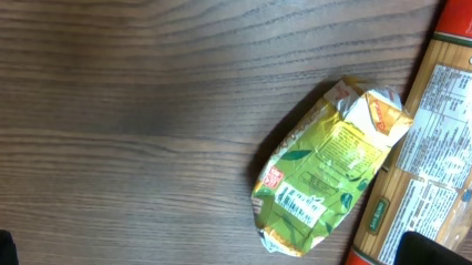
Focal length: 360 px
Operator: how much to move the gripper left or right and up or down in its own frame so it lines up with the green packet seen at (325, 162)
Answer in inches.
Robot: 3.4 in right, 2.3 in down
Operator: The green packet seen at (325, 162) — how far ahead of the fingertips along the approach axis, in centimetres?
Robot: 13.8 cm
